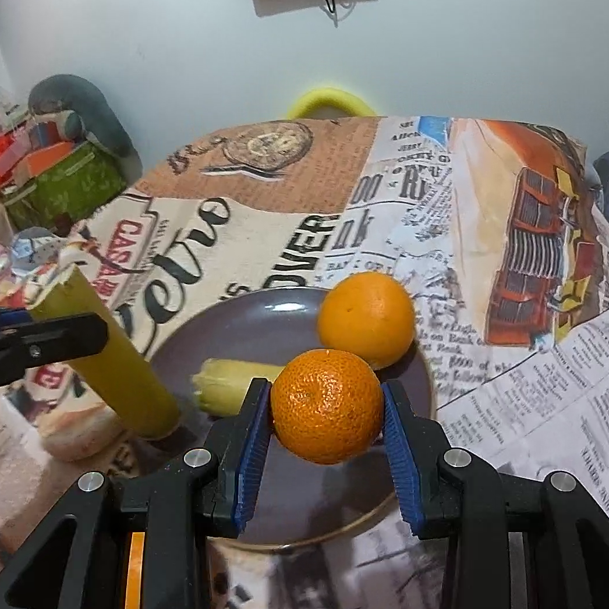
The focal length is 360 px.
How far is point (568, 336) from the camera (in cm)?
21.6
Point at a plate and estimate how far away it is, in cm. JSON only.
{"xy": [305, 502], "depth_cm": 17.0}
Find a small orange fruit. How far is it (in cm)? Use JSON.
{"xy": [325, 399], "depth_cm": 9.9}
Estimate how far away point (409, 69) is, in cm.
97.8
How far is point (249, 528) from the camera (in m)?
0.157
